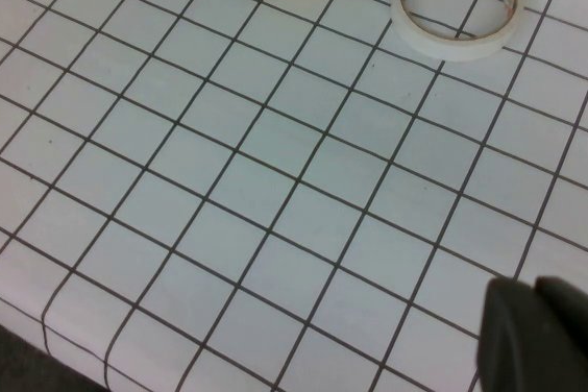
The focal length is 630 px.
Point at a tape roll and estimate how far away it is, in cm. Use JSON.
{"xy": [456, 1], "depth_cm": 47.9}
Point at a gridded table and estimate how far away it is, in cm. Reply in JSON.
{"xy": [206, 153], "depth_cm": 43.2}
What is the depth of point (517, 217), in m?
0.40
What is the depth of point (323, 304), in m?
0.38
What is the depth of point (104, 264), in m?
0.40
